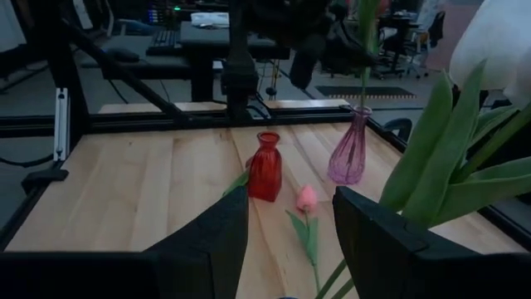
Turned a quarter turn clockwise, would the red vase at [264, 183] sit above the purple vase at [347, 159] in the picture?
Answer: Yes.
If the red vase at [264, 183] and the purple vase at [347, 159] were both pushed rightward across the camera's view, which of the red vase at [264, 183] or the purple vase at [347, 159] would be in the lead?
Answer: The purple vase.
